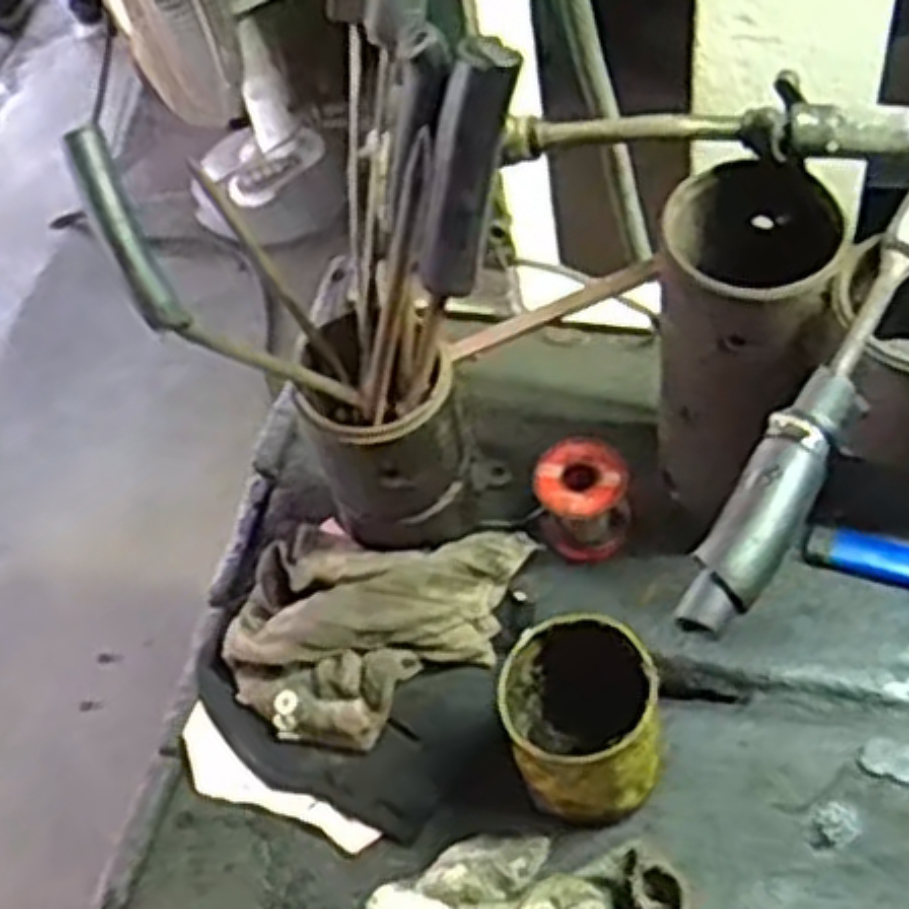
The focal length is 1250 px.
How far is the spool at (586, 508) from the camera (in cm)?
75.2
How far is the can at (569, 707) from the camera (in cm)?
64.2
